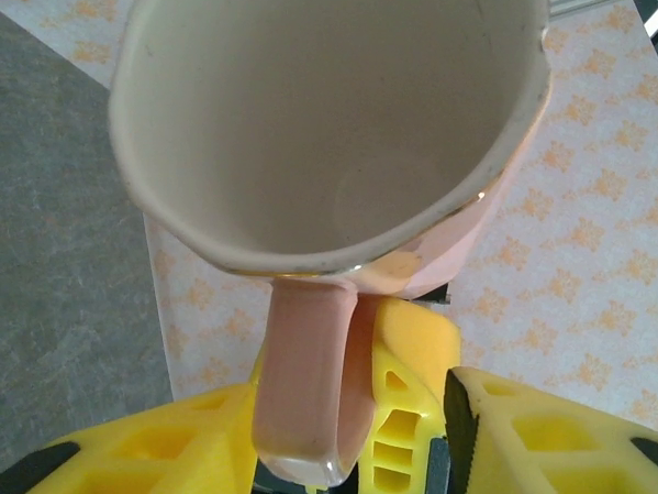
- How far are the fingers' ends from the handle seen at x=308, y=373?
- about 2.0 cm
